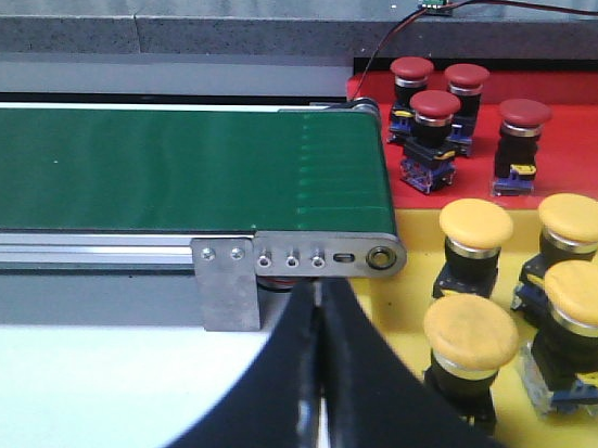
From the image, the width of the yellow-capped button near x=476, y=224 is estimated at four centimetres.
Straight-line distance, the red button near x=520, y=112 to the yellow-capped button near x=476, y=224: fifteen centimetres.
The image puts the yellow-capped button near x=476, y=224 at a depth of twenty-eight centimetres.
